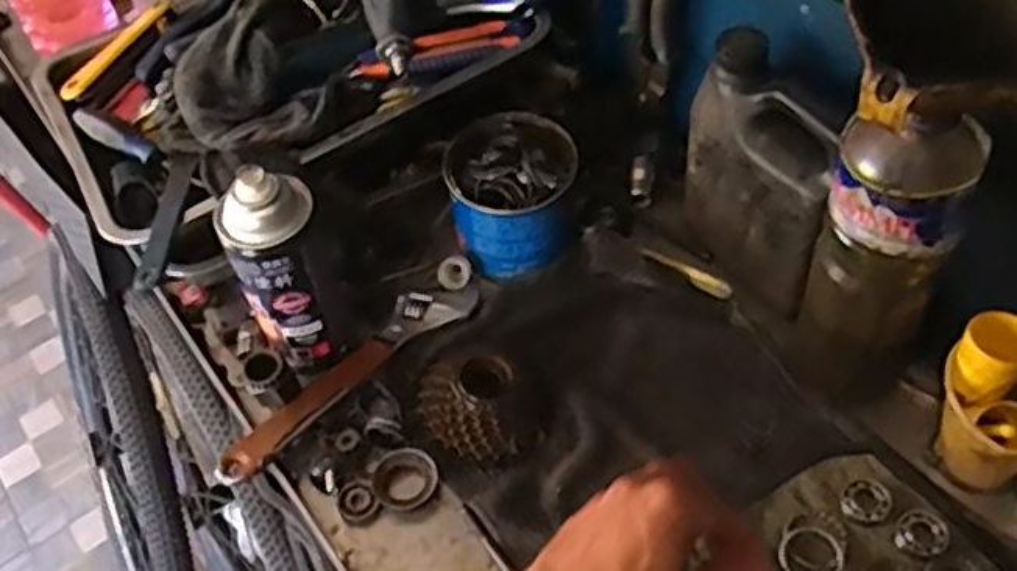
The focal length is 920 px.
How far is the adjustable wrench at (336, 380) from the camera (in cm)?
67.9
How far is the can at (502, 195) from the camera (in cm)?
73.0
